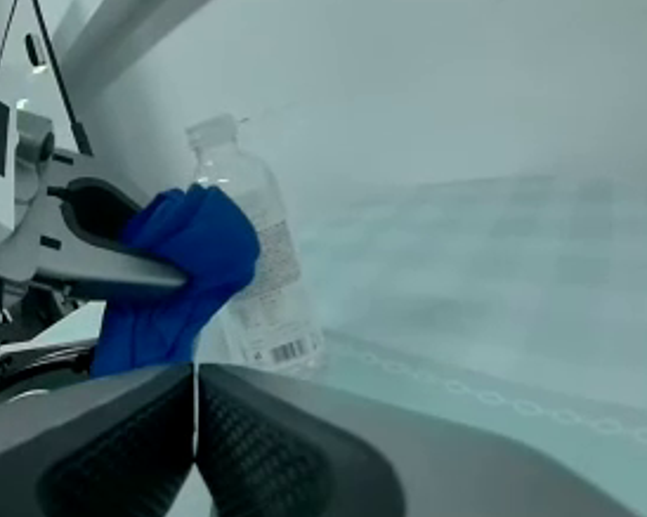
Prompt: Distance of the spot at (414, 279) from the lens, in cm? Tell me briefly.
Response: The camera is 43.4 centimeters from the spot at (414, 279).

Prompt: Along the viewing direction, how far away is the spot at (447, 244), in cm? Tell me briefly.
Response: It's roughly 48.8 centimeters from the lens.

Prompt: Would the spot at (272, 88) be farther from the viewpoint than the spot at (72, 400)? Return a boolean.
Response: True

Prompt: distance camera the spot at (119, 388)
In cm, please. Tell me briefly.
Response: 8.9 centimeters or so.

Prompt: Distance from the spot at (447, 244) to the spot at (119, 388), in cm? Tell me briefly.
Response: About 45.8 centimeters apart.

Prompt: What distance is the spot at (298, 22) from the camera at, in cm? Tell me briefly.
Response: Approximately 67.5 centimeters.

